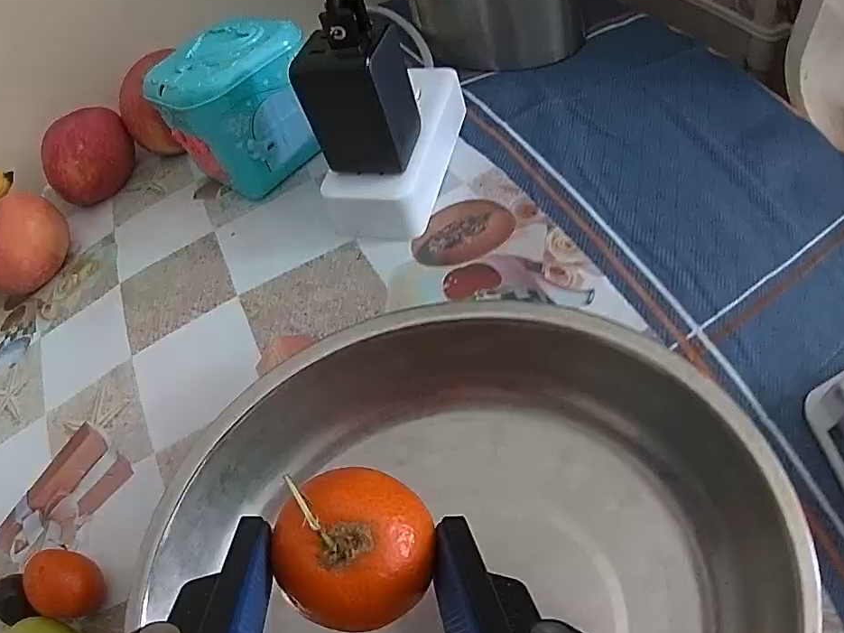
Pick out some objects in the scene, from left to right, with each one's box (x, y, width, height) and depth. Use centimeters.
- red apple: [41, 107, 93, 100], 33.5 cm
- red apple: [119, 49, 65, 106], 33.4 cm
- turquoise plastic container: [143, 19, 177, 180], 24.5 cm
- white power strip: [321, 68, 145, 171], 24.7 cm

